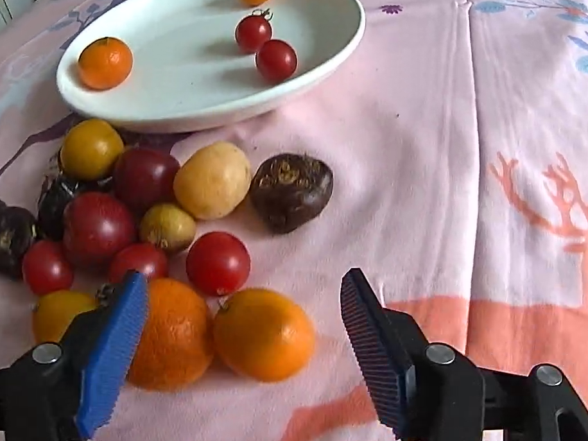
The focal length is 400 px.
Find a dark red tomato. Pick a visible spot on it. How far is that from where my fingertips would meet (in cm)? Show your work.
Where the fingertips would meet: pixel (250, 284), depth ≈ 12.9 cm
Dark red tomato: pixel (276, 58), depth ≈ 26.2 cm
Forward = object depth − fingertip depth = 26.2 − 12.9 = 13.3 cm
Right of the fingertips ≈ 2.0 cm
Down from the fingertips ≈ -11.7 cm
Distance = √(forward² + right² + down²) = √(13.3² + 2.0² + (-11.7)²) = 17.8 cm
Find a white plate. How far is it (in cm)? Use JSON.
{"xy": [191, 79], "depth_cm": 30.2}
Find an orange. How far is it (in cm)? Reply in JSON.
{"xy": [262, 334], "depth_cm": 13.3}
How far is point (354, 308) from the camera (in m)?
0.103
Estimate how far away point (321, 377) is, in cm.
14.4
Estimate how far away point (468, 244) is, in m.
0.172
